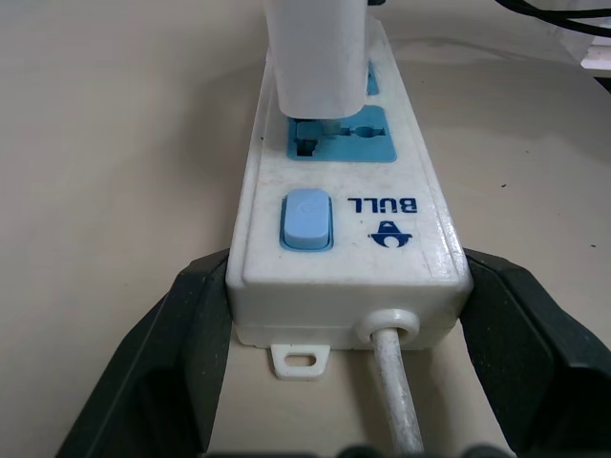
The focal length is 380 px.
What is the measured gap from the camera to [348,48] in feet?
0.275

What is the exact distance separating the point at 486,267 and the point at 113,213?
12.2cm

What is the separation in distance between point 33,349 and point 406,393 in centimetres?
9.8

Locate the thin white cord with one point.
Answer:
[396,397]

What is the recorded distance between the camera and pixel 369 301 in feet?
0.285

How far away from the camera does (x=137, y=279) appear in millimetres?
117

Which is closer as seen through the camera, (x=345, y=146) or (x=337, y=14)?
(x=337, y=14)

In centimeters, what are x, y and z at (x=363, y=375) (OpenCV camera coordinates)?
(1.5, 3.9, 10.0)

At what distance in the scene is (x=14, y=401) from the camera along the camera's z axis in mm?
92

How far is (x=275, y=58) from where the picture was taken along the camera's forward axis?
89 mm

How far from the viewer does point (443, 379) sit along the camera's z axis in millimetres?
100

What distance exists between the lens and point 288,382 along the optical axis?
0.323 ft

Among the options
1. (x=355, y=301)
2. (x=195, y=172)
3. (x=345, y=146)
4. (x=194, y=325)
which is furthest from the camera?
(x=195, y=172)

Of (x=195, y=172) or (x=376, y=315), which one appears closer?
(x=376, y=315)

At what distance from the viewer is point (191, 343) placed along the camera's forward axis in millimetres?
65

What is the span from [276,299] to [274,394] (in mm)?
28

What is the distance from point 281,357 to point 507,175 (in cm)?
12.5

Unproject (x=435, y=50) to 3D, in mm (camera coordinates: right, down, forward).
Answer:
(85, -118, 243)
